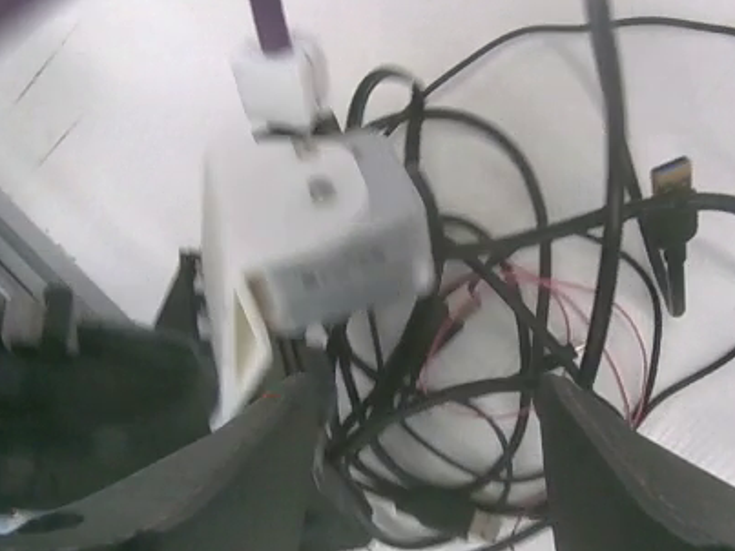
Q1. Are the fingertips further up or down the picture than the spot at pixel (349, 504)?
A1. Up.

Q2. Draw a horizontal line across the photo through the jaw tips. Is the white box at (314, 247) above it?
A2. Yes.

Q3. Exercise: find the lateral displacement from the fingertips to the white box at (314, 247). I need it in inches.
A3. 0.9 in left.

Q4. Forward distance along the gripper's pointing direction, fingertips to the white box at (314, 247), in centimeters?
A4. 2.8 cm.

